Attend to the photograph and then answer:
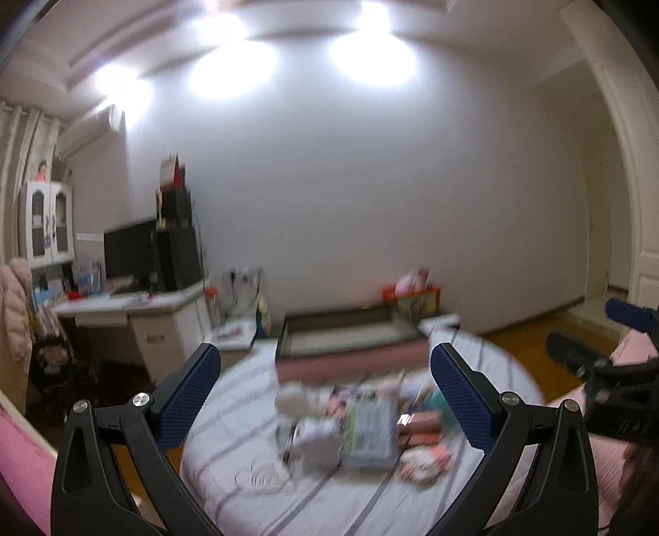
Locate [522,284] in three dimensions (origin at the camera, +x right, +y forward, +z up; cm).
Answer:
(173.6, 172.0, -11.6)

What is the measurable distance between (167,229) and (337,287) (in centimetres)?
107.6

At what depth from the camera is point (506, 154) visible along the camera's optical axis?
155.3 cm

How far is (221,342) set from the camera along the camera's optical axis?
1251mm

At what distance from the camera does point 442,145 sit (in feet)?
4.987

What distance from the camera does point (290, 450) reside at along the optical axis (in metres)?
0.256

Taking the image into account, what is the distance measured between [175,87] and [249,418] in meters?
2.198

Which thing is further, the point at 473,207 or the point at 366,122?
the point at 473,207

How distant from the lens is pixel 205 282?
4.853ft

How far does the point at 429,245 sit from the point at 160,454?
1762mm

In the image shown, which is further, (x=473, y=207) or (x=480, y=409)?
(x=473, y=207)

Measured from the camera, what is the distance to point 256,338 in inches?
53.90

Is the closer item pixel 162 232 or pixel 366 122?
pixel 162 232

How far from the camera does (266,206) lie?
1.508 metres

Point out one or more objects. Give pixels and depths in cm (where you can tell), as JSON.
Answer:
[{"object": "monitor", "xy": [132, 256], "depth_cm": 132.2}, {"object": "striped white cloth", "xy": [329, 495]}]

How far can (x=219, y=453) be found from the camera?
9.55 inches

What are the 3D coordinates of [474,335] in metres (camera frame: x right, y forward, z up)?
(1.215, 1.744, -0.512)

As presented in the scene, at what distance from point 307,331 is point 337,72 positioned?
175.2cm
